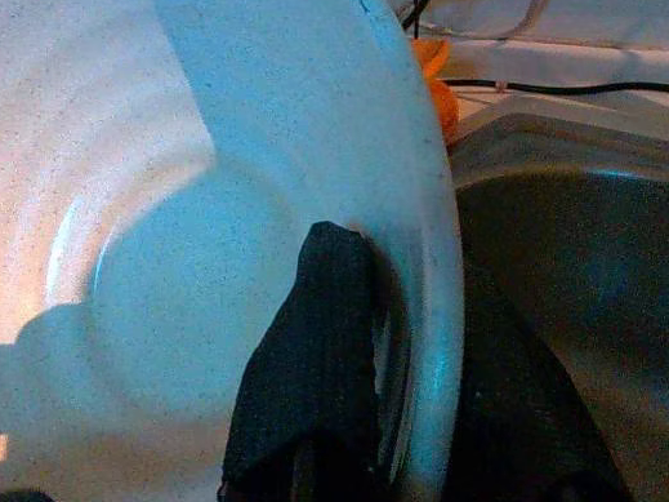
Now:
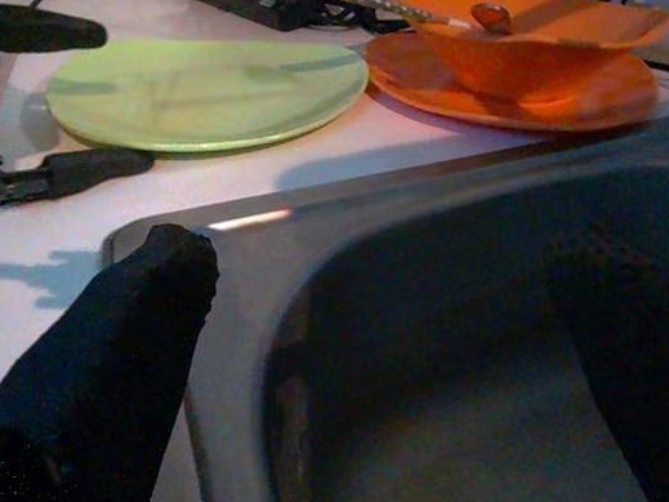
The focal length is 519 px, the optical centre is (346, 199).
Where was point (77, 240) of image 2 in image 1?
out of view
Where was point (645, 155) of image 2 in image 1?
[455, 178]
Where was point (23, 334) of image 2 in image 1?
out of view
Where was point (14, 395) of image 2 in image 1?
on the gripper
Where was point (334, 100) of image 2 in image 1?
hidden
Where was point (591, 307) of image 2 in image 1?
on the gripper
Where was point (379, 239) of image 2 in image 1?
hidden
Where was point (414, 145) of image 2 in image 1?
hidden
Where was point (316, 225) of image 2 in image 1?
hidden
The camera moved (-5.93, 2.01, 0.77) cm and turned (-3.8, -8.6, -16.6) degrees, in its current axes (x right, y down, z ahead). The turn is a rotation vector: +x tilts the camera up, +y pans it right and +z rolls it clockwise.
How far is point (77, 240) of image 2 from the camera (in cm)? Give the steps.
Same point in image 1: out of view, so can't triangulate
Depth ≈ 23.6 cm
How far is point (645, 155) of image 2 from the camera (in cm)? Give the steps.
Same point in image 1: (455, 178)
Lens distortion: small
With the camera's turn undone = (455, 178) rotated by (3.8, 8.6, 16.6) degrees = (546, 187)
Disparity in x = 546 − 645 = -99 px
Pixels from centre = 546 − 346 = 200 px
Depth = (focal length × move right − pixels from centre × move ahead) ÷ disparity = (519 × (-5.93) − 200 × 0.77) ÷ (-99) = (-3077.67 − 154) ÷ (-99) = -3231.67 ÷ (-99) = 32.6 cm
